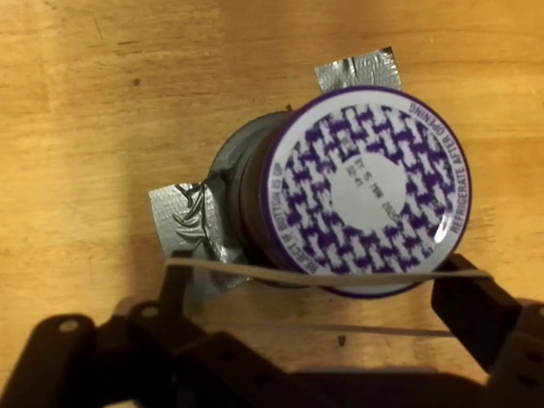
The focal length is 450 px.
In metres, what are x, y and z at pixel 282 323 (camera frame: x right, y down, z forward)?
(0.006, 0.072, 0.277)

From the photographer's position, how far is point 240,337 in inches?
10.77

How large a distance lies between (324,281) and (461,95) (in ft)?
0.671

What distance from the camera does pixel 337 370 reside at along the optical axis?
28.1cm

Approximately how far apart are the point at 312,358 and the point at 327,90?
0.162 metres

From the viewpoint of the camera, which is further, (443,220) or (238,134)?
(238,134)

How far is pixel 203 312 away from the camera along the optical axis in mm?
270

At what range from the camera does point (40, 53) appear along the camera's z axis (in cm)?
25.6

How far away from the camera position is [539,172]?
296 millimetres

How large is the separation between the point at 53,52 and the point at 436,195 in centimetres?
22.9

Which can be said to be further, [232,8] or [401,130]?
[232,8]

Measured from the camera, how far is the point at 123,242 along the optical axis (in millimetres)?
263

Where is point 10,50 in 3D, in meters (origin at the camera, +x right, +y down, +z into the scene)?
(-0.153, -0.090, 0.253)

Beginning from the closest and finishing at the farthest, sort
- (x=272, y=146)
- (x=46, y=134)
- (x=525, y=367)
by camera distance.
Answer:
(x=525, y=367)
(x=272, y=146)
(x=46, y=134)

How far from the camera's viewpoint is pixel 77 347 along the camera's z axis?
0.096 meters

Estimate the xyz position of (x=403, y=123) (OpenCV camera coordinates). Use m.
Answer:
(0.038, -0.023, 0.136)

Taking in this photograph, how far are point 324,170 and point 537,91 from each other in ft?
0.741

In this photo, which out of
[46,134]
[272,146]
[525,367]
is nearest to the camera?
[525,367]

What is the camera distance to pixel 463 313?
148 millimetres

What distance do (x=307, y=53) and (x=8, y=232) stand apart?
0.207m

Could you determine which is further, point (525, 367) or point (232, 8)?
point (232, 8)

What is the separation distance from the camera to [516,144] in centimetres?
29.4

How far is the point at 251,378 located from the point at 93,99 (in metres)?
0.223
